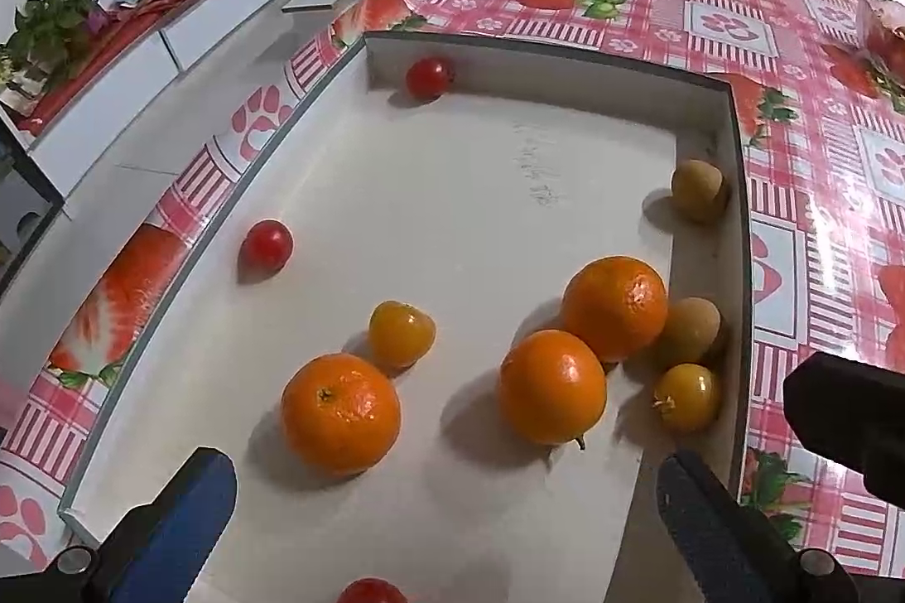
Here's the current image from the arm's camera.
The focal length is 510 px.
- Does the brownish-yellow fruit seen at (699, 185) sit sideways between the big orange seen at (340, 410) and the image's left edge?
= no
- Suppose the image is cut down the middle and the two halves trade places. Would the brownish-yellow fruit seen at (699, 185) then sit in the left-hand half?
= yes
